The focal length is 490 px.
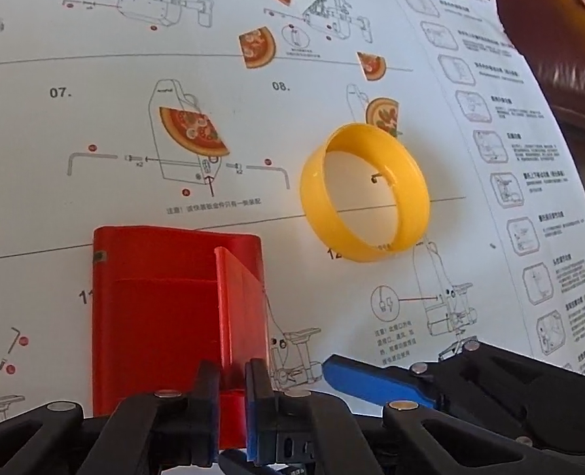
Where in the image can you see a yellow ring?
[365, 203]

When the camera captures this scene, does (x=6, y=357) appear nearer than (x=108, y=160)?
Yes

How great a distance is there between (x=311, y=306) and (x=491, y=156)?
230mm

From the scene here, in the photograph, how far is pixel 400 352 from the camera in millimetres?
274

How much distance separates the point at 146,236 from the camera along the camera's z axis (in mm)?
205

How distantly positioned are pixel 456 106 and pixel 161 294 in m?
0.302

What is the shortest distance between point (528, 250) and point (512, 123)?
12.9cm

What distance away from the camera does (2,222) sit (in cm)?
19.4

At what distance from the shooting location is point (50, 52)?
232 mm

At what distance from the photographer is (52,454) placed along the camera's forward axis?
0.229 feet

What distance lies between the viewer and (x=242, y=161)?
265 millimetres

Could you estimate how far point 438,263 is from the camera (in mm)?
312

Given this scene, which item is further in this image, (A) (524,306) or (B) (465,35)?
(B) (465,35)

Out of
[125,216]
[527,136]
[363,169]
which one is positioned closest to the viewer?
[125,216]

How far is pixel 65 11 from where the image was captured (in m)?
0.245

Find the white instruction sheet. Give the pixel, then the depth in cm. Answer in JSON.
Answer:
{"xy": [11, 72], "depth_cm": 21.8}

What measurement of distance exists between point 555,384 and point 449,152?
0.726ft

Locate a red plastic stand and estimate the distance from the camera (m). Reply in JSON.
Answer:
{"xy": [169, 307], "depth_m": 0.187}

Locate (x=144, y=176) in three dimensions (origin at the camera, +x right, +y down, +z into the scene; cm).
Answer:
(-7.3, -3.1, 23.5)

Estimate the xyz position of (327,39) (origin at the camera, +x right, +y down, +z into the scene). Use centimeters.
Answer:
(2.8, -14.3, 33.5)
